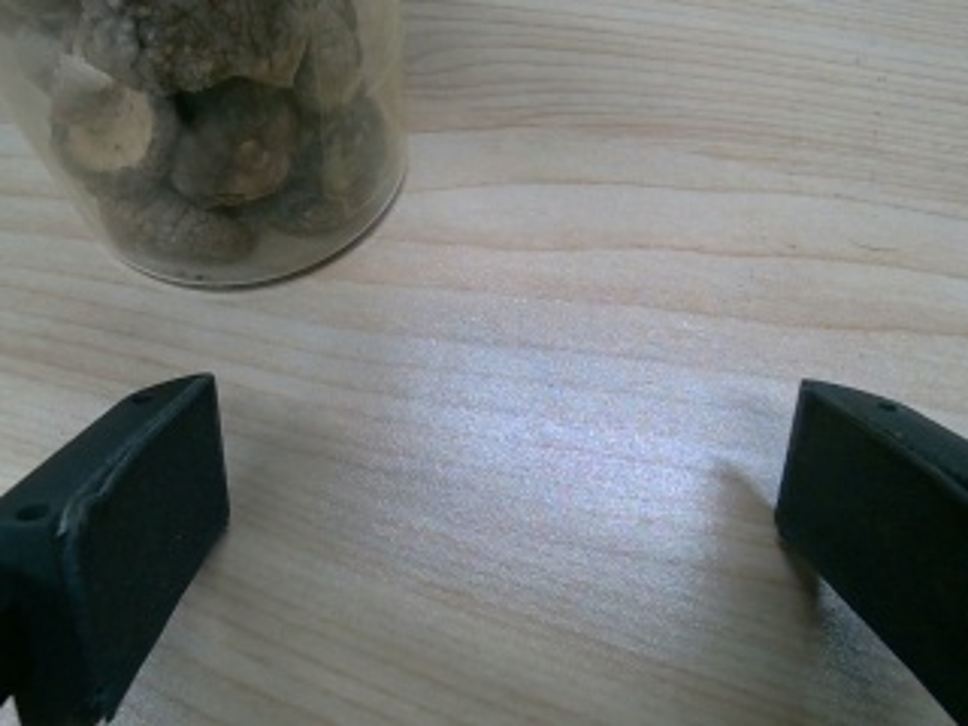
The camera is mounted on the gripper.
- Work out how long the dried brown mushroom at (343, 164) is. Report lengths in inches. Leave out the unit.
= 1
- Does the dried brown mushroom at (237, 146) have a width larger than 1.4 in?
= no
